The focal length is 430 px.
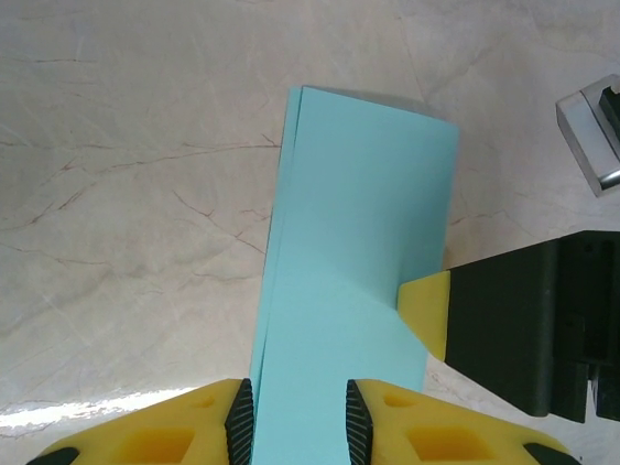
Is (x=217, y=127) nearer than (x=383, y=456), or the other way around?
(x=383, y=456)

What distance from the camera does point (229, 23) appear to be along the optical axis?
15.7 cm

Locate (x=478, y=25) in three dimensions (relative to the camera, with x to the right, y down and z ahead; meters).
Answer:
(0.093, -0.114, 0.240)

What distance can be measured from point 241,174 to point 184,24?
0.06 meters

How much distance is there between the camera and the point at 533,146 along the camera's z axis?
0.29 meters

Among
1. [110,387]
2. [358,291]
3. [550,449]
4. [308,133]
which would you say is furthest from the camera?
[358,291]

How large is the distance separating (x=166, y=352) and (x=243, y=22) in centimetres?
12.6

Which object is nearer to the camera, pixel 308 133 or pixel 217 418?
pixel 217 418

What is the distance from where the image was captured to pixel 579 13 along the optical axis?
303 millimetres

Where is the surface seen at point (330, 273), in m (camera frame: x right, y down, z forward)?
(0.009, 0.019, 0.196)

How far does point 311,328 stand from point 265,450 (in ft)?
0.18

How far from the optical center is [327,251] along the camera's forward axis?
194 millimetres

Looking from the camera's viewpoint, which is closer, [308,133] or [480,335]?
[480,335]

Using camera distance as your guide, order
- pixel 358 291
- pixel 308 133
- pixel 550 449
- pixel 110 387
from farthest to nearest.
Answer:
pixel 358 291
pixel 308 133
pixel 110 387
pixel 550 449

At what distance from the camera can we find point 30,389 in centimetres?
13.2

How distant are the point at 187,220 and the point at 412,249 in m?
0.12

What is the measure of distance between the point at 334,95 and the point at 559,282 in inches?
4.47

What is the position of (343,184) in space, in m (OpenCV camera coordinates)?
(0.015, -0.021, 0.195)

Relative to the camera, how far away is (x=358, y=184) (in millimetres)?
200

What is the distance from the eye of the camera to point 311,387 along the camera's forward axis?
0.20 m

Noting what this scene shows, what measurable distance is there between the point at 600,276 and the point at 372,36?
0.440 ft

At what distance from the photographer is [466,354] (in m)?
0.16

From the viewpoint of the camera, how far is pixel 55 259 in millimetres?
132
